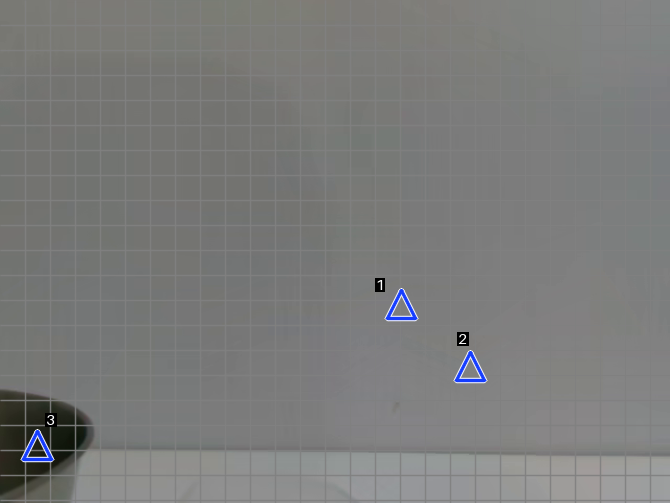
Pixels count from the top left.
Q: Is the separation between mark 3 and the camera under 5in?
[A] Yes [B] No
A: B
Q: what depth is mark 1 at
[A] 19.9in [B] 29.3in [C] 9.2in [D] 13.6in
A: A
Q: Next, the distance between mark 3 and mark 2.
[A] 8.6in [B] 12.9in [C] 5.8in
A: B
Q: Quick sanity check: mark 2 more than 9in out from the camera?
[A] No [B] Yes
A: B
